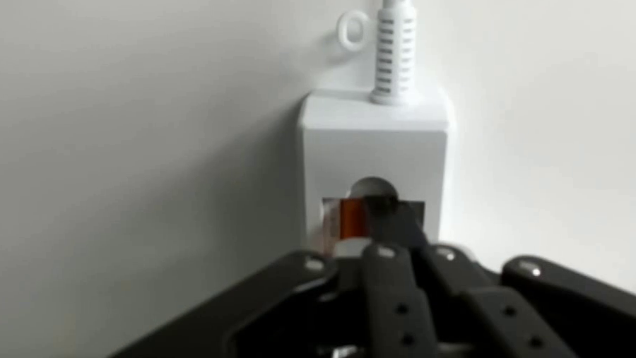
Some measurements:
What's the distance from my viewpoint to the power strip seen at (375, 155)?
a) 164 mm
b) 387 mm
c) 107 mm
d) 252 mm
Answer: a
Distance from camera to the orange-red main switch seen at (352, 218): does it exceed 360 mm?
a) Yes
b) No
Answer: b
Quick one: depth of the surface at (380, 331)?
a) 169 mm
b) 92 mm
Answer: b
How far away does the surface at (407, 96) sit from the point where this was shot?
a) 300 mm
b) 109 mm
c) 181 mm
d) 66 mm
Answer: c
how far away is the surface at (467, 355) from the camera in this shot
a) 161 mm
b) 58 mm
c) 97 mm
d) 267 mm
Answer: c
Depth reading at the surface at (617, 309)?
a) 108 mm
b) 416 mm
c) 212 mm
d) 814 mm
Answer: a
